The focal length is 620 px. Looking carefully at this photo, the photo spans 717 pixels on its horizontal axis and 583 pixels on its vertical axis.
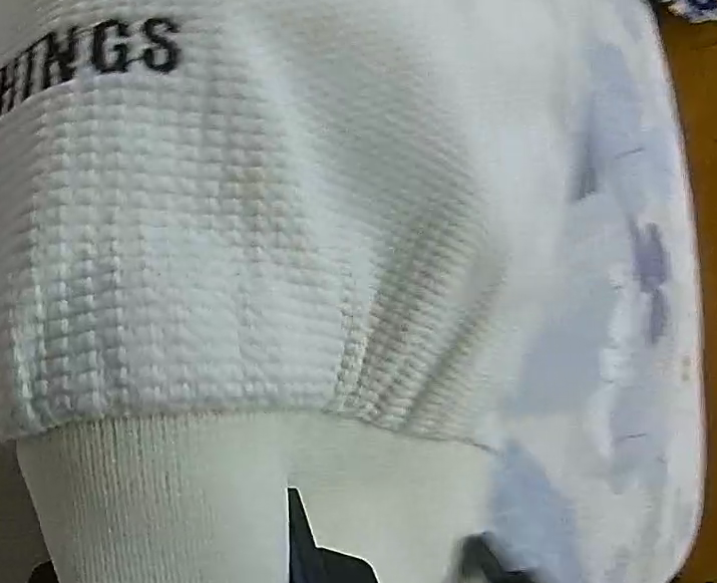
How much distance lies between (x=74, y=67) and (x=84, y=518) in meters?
0.069

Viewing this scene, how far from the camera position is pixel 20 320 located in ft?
0.244

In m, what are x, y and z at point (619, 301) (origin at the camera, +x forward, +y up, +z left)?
(0.487, -0.004, -0.222)

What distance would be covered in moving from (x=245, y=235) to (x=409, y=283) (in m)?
0.045

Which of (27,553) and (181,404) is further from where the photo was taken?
(27,553)

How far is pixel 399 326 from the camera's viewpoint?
0.128m

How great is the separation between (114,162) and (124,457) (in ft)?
0.140

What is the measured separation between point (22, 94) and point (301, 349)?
62 mm

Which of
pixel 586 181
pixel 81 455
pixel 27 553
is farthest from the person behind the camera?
pixel 586 181

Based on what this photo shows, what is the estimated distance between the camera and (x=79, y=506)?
0.075m

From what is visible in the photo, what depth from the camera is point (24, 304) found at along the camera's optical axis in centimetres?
7.5

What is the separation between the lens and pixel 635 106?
636mm

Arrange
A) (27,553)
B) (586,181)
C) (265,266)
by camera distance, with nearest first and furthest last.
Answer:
(265,266) < (27,553) < (586,181)

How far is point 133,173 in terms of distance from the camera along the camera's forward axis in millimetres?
85

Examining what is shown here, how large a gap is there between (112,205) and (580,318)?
375mm

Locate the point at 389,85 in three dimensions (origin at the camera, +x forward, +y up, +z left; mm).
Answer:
(135, 46, -9)

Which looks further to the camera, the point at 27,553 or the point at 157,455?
the point at 27,553

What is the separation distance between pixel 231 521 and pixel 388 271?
6.2 cm

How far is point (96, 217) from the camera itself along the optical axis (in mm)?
80

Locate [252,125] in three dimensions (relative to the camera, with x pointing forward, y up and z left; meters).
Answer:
(0.098, 0.027, 0.017)

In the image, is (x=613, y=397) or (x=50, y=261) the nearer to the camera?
(x=50, y=261)

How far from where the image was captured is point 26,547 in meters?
0.118

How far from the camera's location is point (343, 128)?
0.403ft
